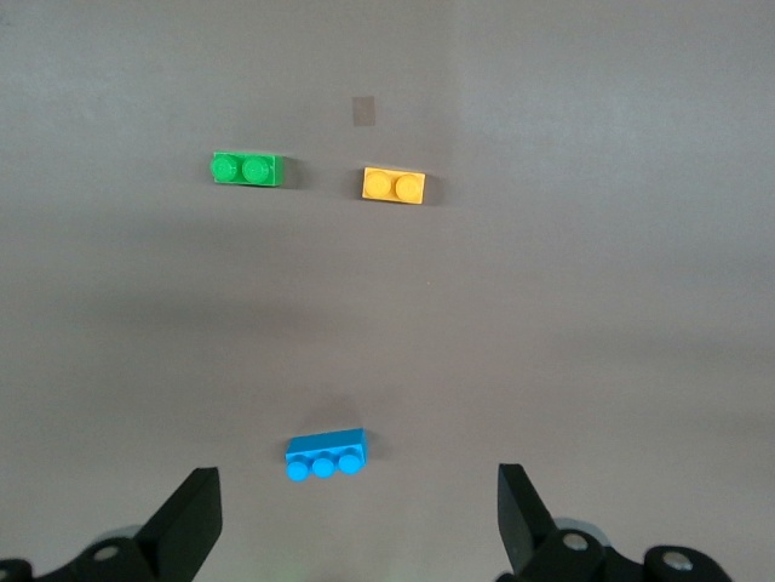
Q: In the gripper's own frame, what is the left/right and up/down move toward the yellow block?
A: right by 0 inches / up by 6 inches
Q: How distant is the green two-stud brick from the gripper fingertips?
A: ~15 inches
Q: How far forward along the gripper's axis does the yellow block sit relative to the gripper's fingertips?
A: ~13 inches
